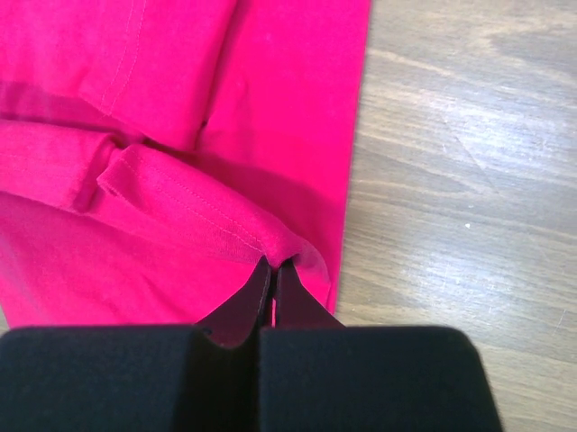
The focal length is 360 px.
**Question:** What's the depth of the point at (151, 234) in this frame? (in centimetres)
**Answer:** 20.2 cm

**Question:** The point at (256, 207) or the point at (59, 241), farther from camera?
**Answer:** the point at (59, 241)

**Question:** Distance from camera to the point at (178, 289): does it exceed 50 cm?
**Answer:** nope

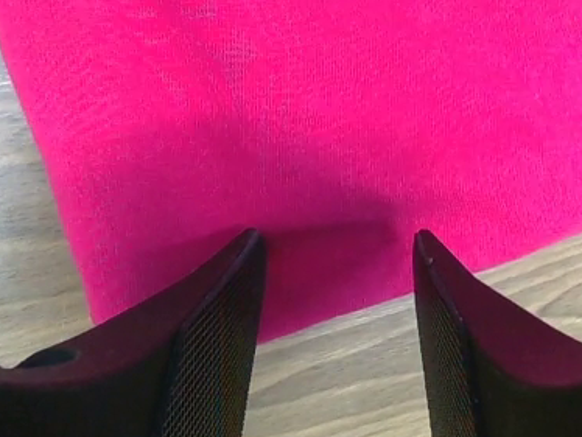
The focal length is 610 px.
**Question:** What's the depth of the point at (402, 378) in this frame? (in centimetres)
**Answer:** 18.8 cm

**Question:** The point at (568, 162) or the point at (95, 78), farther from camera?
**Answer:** the point at (568, 162)

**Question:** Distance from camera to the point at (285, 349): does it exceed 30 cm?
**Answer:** nope

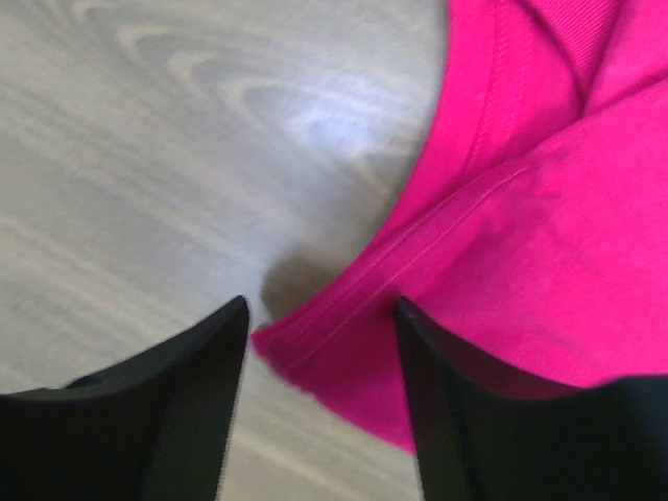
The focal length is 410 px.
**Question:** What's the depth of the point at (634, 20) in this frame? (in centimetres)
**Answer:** 12.3 cm

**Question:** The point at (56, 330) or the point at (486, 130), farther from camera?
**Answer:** the point at (56, 330)

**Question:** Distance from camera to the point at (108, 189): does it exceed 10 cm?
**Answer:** yep

